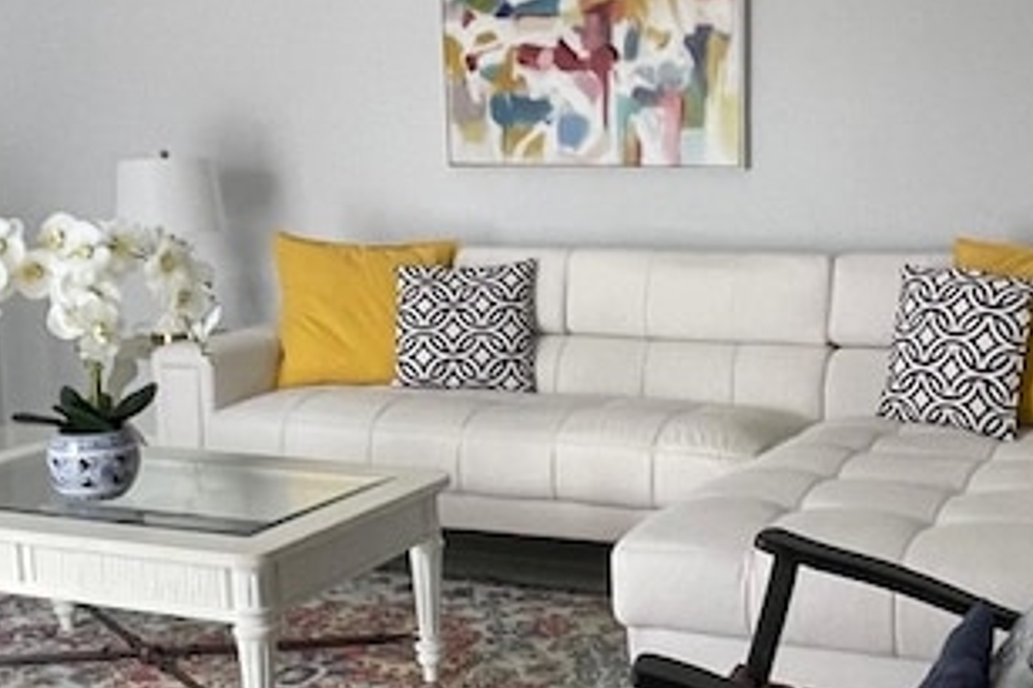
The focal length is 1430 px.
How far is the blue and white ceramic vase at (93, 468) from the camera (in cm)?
297.7
